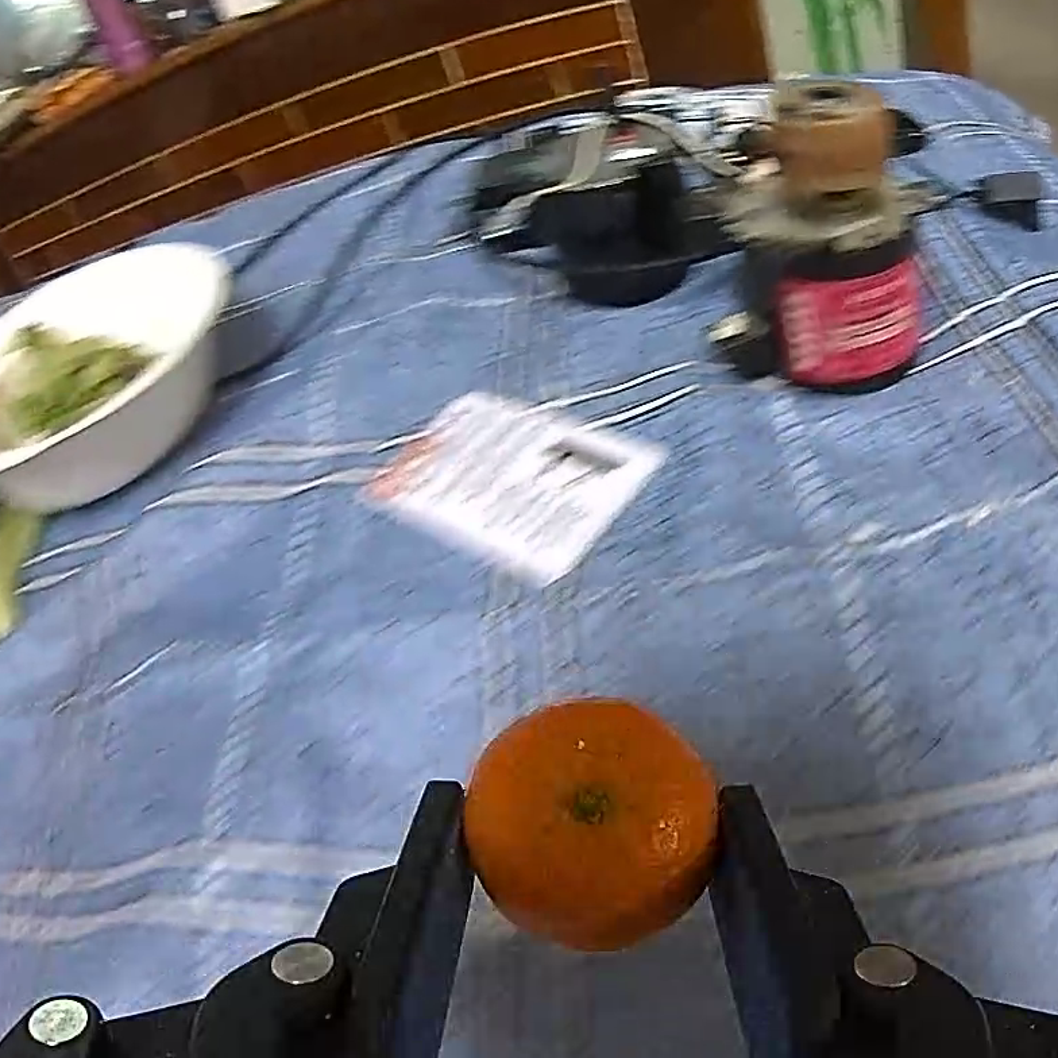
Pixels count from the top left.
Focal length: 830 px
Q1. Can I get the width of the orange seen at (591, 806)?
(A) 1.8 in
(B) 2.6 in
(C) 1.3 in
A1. C

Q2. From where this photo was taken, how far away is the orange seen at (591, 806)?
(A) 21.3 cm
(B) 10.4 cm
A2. B

